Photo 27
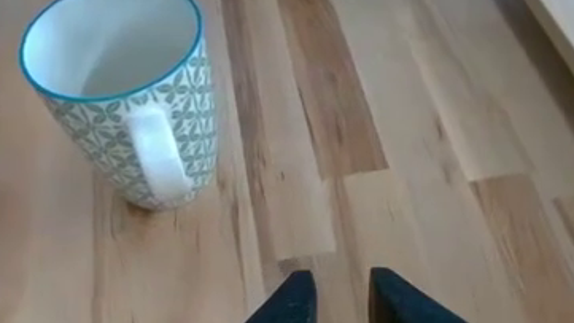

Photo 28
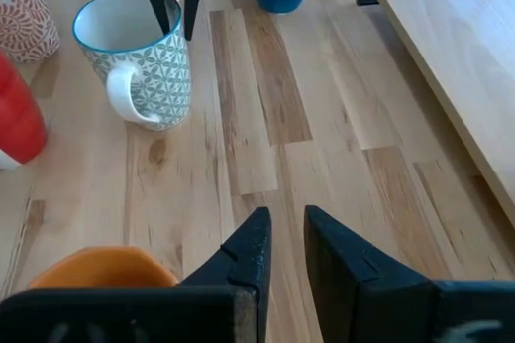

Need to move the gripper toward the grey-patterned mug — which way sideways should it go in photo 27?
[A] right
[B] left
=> B
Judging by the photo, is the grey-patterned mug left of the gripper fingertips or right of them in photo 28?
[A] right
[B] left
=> B
